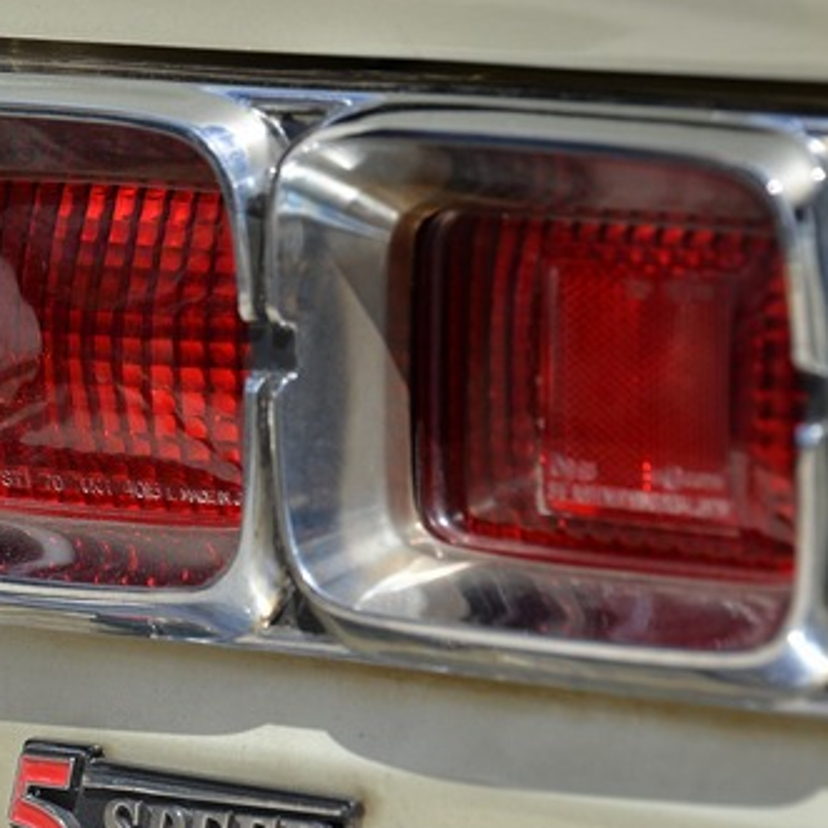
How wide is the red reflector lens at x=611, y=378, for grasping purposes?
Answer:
0.100 metres
